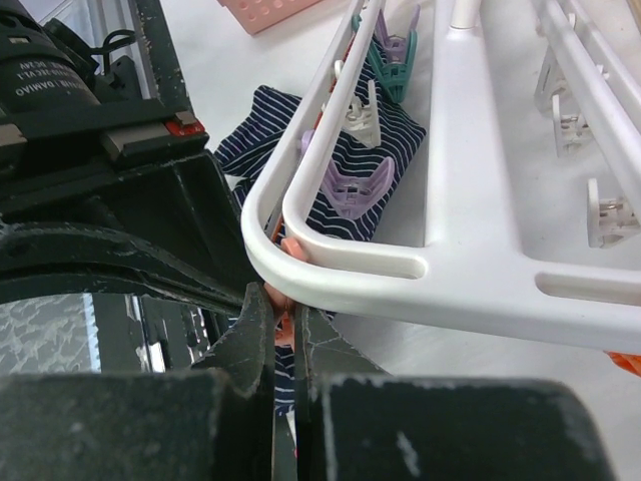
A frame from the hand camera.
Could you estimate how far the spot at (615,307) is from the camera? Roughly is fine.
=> 4 inches
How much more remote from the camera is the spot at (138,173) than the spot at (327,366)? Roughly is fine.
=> 3 inches
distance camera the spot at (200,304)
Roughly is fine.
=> 7 inches
